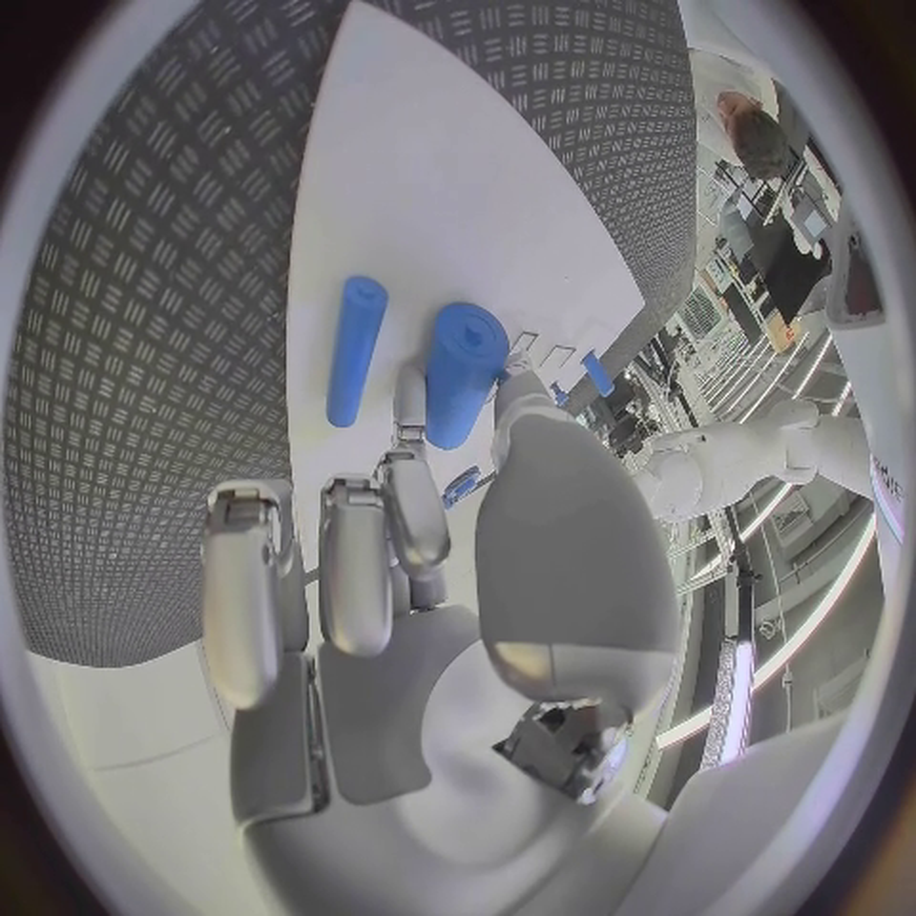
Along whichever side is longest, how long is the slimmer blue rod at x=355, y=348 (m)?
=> In real life, the slimmer blue rod at x=355, y=348 is about 0.048 m long.
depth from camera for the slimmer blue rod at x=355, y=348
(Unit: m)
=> The distance from the camera to the slimmer blue rod at x=355, y=348 is 0.078 m.
